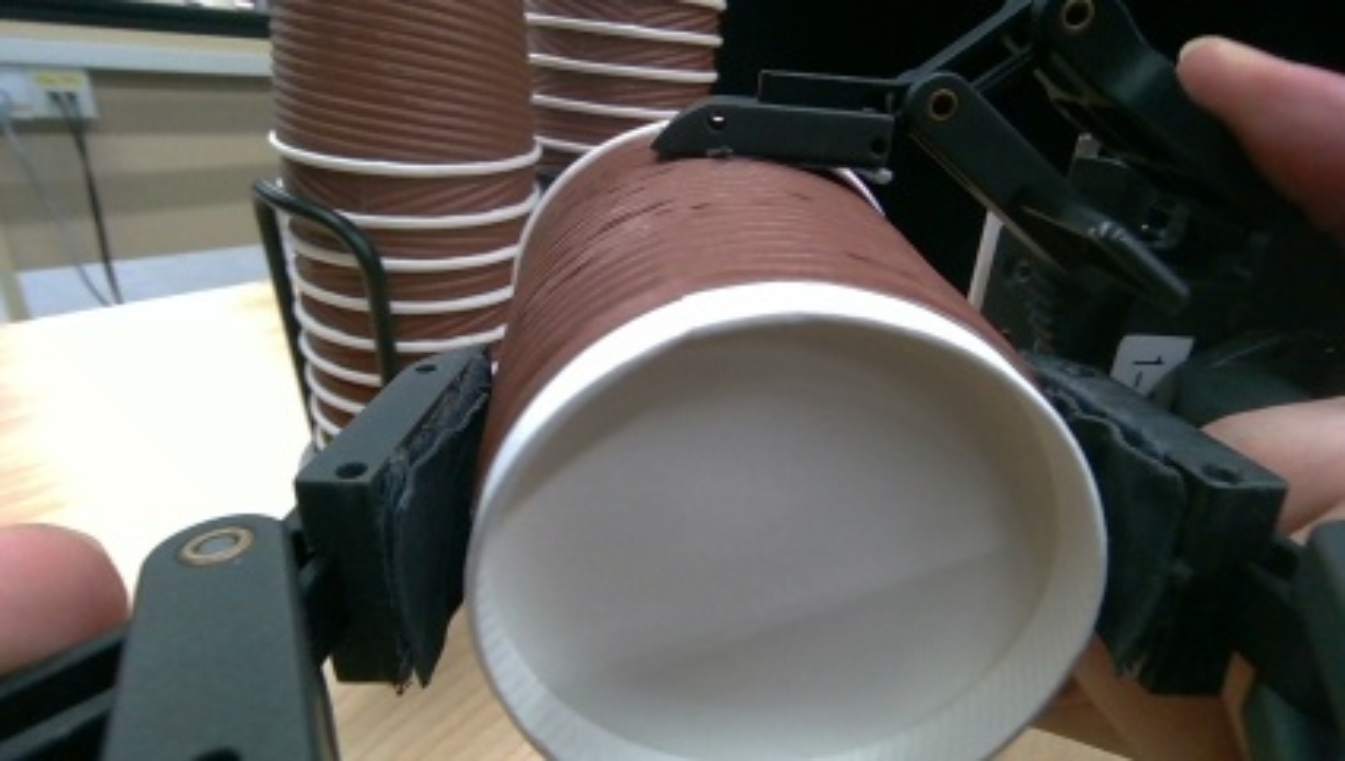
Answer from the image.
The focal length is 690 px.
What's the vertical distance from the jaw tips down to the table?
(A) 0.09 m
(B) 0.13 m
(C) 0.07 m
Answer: B
